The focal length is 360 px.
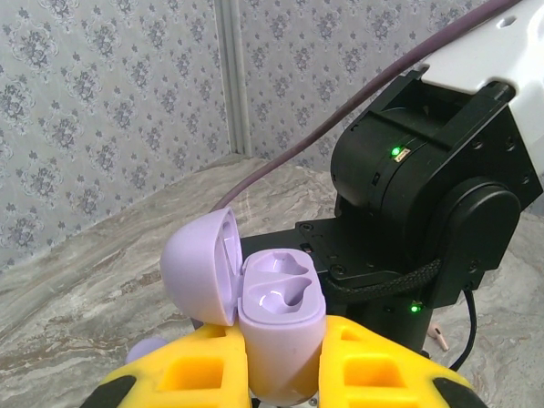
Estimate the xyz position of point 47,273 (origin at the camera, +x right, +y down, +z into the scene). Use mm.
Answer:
(-332, 103, 523)

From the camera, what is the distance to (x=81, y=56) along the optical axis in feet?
1.90

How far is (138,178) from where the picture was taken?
72.3 cm

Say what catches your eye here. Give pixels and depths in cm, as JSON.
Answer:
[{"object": "wall", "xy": [91, 106], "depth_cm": 61.0}, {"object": "open lilac charging case", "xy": [281, 320], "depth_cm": 7.0}, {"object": "desk", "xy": [91, 288], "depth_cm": 49.3}]

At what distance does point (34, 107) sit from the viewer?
1.753 feet

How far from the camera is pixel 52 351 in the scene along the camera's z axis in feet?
1.32

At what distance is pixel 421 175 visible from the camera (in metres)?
0.13

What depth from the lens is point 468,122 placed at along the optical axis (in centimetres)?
12.6

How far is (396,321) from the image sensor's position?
158 millimetres

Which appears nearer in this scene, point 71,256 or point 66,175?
point 71,256

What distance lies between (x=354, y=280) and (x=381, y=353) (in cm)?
6.9

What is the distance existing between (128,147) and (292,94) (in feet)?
1.26

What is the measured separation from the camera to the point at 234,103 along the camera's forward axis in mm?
912

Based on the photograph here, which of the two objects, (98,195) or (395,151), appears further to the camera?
(98,195)

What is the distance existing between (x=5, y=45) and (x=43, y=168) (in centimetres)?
17.8

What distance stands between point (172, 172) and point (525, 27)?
0.73m

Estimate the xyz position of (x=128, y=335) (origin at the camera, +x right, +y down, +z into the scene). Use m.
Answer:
(-0.169, 0.155, 0.418)

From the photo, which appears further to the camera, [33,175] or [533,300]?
[33,175]
